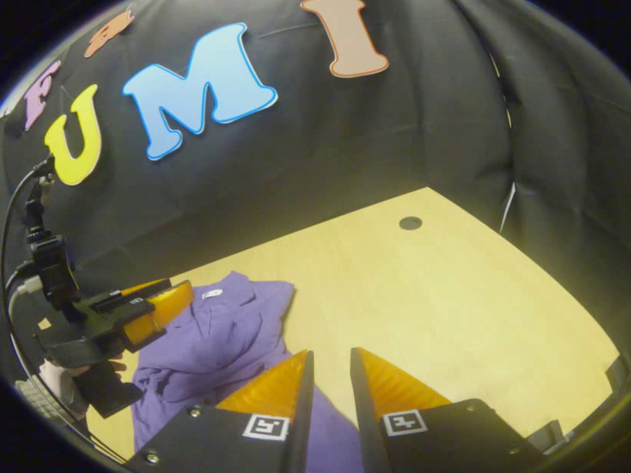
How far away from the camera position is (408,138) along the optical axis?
576 mm

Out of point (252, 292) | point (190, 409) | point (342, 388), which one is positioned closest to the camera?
point (190, 409)

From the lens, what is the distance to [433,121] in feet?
1.761

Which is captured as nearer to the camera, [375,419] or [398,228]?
[375,419]

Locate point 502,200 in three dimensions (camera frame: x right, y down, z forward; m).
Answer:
(0.612, -0.143, 0.637)

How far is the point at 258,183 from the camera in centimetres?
59.3

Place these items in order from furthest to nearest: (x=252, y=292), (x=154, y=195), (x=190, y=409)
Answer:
1. (x=154, y=195)
2. (x=252, y=292)
3. (x=190, y=409)

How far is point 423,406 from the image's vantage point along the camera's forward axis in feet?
0.237

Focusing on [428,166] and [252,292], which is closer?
[252,292]

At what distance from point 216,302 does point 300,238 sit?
0.288m

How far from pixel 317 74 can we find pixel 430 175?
0.438 meters

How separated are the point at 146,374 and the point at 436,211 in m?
0.771

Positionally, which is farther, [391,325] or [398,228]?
[398,228]

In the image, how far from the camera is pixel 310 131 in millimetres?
533

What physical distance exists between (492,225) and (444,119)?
1.461 ft

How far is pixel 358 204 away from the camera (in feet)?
2.219

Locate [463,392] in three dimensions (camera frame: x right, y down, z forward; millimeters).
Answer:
(176, 213, 200)

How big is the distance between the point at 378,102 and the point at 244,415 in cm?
65.8

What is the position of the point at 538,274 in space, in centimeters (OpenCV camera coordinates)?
(38.0, 7.0, 28.9)

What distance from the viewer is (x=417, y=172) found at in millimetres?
638

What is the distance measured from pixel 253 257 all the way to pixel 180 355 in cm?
35.3

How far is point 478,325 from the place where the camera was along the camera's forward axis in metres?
0.274

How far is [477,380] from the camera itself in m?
0.206
